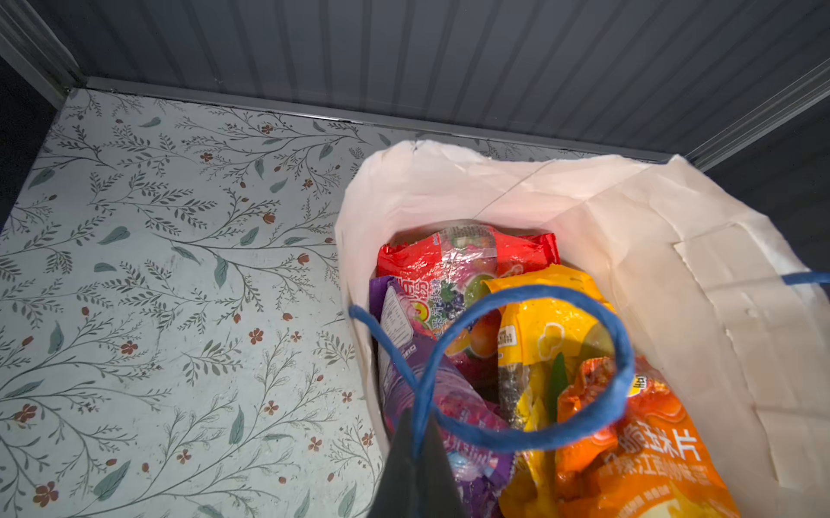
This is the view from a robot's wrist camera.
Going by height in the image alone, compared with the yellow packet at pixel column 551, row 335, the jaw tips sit lower.
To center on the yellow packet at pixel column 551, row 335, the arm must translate right.
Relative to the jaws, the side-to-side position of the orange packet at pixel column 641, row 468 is 13.7 centimetres right.
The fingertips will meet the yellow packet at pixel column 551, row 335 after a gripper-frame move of 10.4 centimetres right, 5.8 centimetres down and 10.8 centimetres forward.
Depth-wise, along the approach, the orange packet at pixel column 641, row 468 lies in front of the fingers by 4.0 centimetres.
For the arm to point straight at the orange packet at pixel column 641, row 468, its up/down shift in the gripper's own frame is 9.5 centimetres down.
